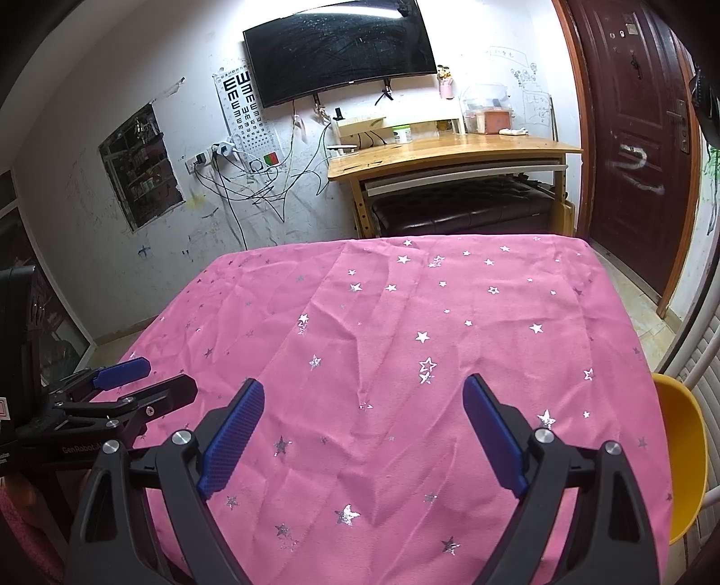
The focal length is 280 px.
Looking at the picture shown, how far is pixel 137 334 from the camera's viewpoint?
1.932 meters

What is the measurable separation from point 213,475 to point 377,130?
63.12 inches

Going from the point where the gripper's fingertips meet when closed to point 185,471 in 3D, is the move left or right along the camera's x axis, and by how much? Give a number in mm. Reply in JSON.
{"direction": "left", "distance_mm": 48}

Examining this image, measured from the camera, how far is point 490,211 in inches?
39.85

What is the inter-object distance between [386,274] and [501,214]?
1.006 meters

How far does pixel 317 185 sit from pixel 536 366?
154.5 cm

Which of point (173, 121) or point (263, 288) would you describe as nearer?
point (263, 288)

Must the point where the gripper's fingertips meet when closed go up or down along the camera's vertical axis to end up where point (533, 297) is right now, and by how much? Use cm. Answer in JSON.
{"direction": "up", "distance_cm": 4.4}

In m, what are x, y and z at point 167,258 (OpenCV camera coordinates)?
(-1.412, -0.354, 1.628)

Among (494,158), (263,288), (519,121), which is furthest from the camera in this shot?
(519,121)

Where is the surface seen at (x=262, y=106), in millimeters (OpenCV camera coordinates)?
(-531, -1071, 1124)

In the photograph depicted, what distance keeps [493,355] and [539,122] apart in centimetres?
201.6

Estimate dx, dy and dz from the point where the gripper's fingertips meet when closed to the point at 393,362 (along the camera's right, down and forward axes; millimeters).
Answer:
(21, 2, 61)

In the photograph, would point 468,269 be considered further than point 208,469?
Yes

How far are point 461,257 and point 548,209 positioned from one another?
1161 mm

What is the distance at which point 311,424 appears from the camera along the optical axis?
0.536 ft

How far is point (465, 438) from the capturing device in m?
0.133

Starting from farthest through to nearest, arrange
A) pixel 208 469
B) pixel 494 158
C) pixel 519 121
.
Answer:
1. pixel 519 121
2. pixel 494 158
3. pixel 208 469

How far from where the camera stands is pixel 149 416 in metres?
0.104

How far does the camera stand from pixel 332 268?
31.4 cm

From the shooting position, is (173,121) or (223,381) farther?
(173,121)

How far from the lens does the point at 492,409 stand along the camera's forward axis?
0.084 meters

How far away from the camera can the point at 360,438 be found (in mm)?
149

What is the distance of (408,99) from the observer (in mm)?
1201

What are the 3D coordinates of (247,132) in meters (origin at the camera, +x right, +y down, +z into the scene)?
(-0.643, -0.976, 1.231)

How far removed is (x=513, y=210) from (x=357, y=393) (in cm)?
117.4

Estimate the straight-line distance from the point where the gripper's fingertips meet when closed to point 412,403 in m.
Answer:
0.049
